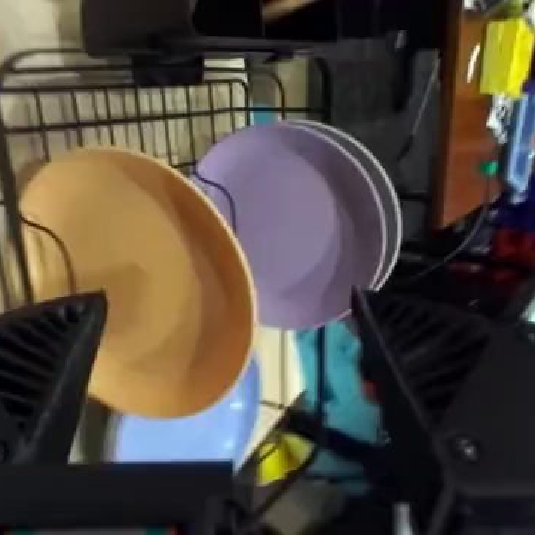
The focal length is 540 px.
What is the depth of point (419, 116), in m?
3.14
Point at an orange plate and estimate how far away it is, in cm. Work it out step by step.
Location: (138, 275)
Edges: (69, 152), (212, 403)
Span in pixels = √((212 - 69)² + (403 - 152)²) = 289 px
True span ≈ 16.9 cm
Distance from the camera = focal length × true span / span in pixels = 540 × 16.9 / 289 = 31.6 cm
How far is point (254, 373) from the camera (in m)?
0.52
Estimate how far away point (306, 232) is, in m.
0.45
